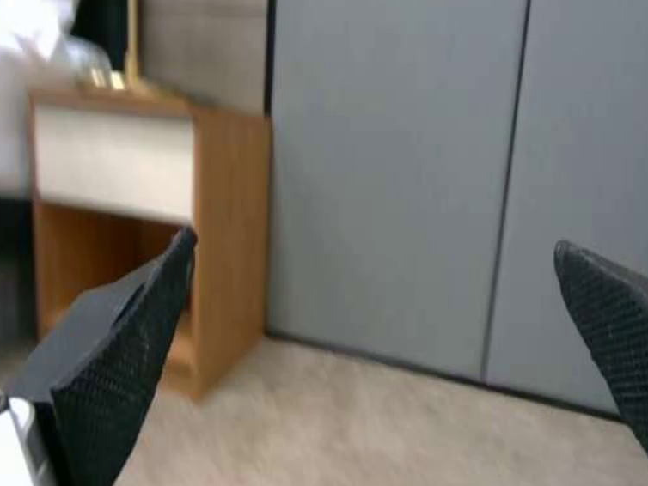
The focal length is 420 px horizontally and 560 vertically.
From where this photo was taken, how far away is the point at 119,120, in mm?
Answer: around 779 millimeters
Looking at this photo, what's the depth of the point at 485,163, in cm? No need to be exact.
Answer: around 89 centimeters
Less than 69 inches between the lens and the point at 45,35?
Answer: yes
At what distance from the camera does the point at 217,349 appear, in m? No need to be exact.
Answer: around 0.87 meters
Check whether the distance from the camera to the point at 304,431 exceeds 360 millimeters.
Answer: yes
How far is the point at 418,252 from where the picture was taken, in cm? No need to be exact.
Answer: around 95 centimeters
